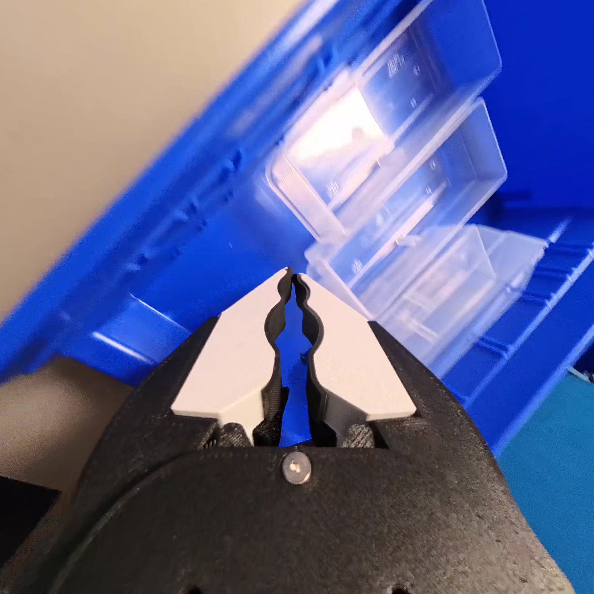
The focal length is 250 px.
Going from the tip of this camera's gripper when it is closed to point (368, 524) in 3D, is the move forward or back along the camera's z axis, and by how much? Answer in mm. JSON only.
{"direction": "back", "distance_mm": 109}

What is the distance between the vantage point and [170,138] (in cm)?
13.7

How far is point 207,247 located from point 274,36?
0.12 meters

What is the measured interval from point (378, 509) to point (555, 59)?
0.24 meters

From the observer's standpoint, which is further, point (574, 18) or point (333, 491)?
point (574, 18)

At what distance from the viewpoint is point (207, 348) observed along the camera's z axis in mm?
83

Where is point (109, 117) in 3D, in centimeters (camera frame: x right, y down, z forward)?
(-9.5, -9.1, 12.6)

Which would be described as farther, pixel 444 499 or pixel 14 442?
pixel 14 442

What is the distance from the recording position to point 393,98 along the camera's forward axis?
17.1 cm

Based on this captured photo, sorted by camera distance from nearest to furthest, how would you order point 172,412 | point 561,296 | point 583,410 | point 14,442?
1. point 172,412
2. point 14,442
3. point 561,296
4. point 583,410

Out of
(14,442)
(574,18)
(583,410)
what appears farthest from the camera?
(583,410)

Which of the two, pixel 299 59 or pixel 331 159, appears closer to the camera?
pixel 299 59

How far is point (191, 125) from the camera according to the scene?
0.06 metres

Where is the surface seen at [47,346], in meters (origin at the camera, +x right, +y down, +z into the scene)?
(-0.076, 0.015, 0.076)

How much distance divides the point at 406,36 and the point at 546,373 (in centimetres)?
23.0

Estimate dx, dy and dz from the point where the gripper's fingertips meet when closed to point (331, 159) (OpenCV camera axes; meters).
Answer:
(0.024, -0.078, 0.015)

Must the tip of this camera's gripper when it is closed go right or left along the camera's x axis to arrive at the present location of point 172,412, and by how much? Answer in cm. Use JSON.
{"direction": "left", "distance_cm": 3.0}

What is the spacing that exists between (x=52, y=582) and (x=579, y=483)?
0.53 meters

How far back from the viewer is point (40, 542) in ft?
0.60

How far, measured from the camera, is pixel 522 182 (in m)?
0.21

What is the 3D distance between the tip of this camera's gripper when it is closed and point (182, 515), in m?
0.12

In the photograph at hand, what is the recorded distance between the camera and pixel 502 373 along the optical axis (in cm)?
16.3

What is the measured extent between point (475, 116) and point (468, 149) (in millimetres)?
24

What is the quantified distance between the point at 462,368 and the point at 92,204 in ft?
0.83

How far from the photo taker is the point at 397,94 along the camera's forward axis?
0.17 m

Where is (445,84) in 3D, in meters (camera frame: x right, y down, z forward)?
(0.106, -0.152, 0.178)

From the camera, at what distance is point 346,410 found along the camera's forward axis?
0.07 m
